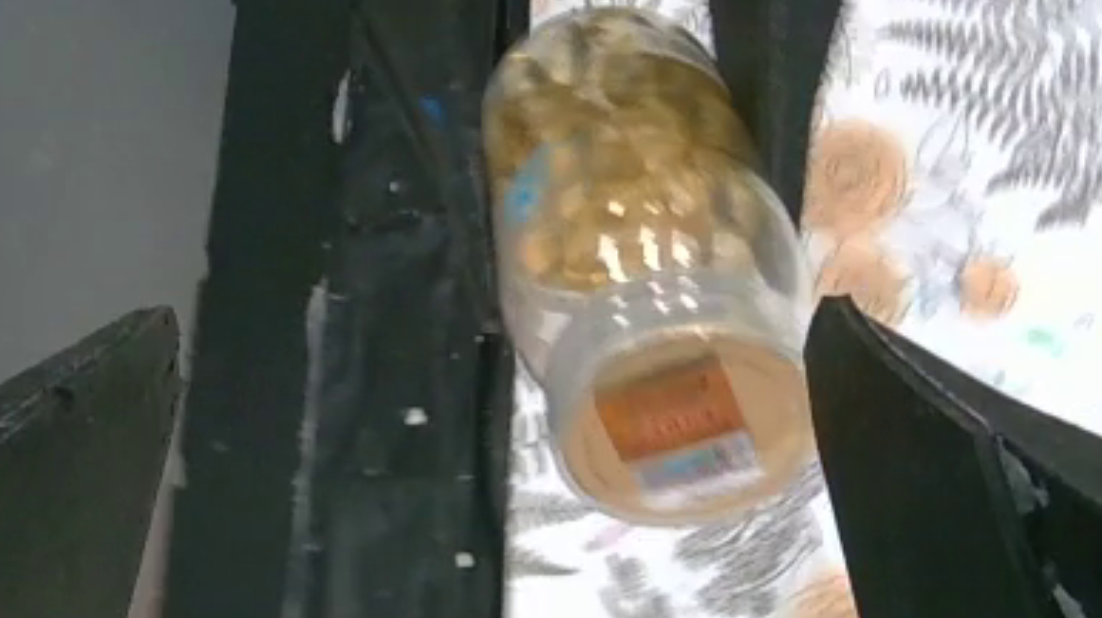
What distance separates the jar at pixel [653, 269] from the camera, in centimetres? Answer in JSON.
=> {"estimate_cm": 16.6}
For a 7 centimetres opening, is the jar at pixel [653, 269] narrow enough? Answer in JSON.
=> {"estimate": true}
